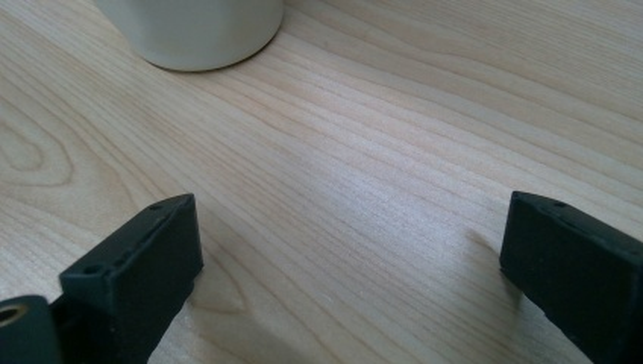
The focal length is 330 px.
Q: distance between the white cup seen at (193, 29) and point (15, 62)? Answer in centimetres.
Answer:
around 8 cm
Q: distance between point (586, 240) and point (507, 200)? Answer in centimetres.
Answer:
around 5 cm
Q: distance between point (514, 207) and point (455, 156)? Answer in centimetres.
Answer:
around 4 cm
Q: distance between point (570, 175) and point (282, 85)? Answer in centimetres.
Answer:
around 11 cm
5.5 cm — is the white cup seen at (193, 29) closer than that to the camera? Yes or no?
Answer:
no
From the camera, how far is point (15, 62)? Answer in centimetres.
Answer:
around 14 cm
